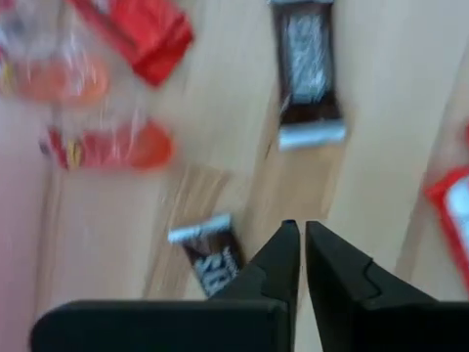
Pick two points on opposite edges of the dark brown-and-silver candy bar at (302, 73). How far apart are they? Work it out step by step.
True span ≈ 2.6 cm
Edges: (278, 75), (334, 72)
Apparent span = sqrt((334 - 278)^2 + (75 - 72)^2) = 56 px
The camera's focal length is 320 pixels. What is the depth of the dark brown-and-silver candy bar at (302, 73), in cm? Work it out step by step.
Distance from the camera = focal length * true span / apparent span = 320 * 2.6 / 56 = 14.9 cm
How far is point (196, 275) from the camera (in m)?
0.166
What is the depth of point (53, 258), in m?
0.165
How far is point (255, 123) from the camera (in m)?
0.156
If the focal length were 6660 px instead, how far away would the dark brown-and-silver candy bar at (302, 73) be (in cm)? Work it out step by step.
Distance from the camera = focal length * true span / apparent span = 6660 * 2.6 / 56 = 309.2 cm
